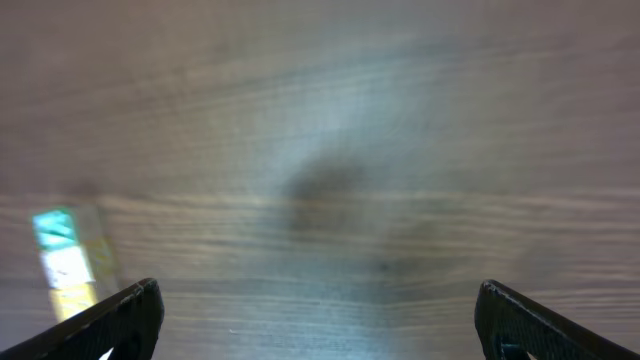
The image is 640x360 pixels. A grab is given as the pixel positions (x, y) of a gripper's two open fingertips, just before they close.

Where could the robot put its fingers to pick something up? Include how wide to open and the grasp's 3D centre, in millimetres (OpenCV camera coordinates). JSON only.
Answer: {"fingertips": [[60, 205], [105, 301]], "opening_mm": 90, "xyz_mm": [-197, 63, 270]}

